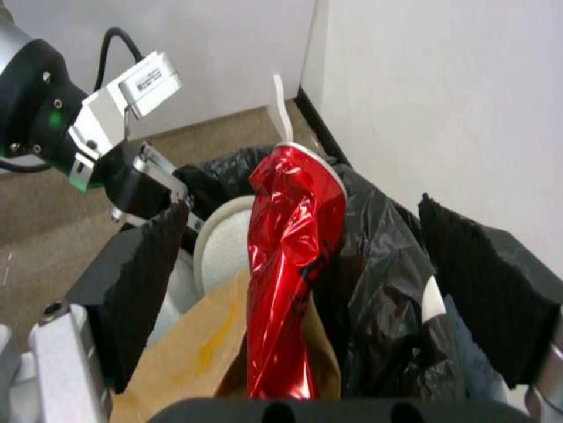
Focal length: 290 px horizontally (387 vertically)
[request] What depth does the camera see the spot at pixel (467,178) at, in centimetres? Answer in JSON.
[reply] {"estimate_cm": 53.1}
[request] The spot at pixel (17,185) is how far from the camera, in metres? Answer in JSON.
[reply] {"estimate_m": 0.672}
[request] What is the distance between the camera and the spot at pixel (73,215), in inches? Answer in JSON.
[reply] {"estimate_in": 26.0}
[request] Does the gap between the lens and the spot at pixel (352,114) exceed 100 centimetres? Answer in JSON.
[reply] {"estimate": false}
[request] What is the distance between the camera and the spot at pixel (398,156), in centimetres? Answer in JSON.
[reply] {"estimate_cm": 66.2}
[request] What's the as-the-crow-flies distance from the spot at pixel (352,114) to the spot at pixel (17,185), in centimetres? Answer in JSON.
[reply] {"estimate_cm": 83.2}
